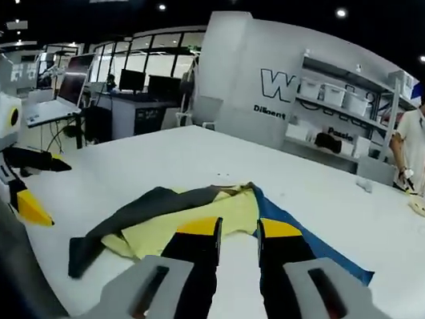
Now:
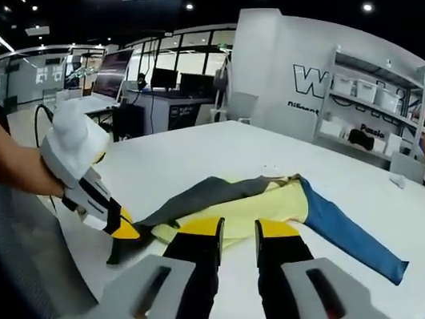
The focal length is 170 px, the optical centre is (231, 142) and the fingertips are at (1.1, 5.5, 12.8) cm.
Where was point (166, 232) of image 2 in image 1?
[113, 242]
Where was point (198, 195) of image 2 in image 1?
[144, 205]
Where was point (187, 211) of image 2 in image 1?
[132, 222]
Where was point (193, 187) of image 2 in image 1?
[140, 198]
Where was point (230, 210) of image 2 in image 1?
[174, 221]
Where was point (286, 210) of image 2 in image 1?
[234, 221]
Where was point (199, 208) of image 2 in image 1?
[143, 219]
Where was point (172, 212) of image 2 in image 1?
[117, 223]
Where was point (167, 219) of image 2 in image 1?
[113, 229]
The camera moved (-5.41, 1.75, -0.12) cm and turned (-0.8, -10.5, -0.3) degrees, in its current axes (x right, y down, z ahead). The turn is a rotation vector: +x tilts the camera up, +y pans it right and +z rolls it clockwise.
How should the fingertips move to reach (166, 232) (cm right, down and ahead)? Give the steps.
Same point in image 1: (113, 242)
Lens distortion: too large to triangulate
Depth by eye ~ 23.2 cm
Right of the camera ~ -10.4 cm
Down from the camera ~ 14.5 cm
From the fingertips = (right, down, depth) - fingertips = (-10.4, 14.5, 23.2) - (1.1, 5.5, 12.8) = (-11.5, 9.0, 10.4) cm
If I closed now, would that point be between the fingertips? no
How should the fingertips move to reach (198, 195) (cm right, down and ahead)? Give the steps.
Same point in image 1: (144, 205)
Lens distortion: too large to triangulate
Depth by eye ~ 32.0 cm
Right of the camera ~ -6.6 cm
Down from the camera ~ 10.5 cm
From the fingertips = (right, down, depth) - fingertips = (-6.6, 10.5, 32.0) - (1.1, 5.5, 12.8) = (-7.7, 5.0, 19.2) cm
If I closed now, would that point be between the fingertips? no
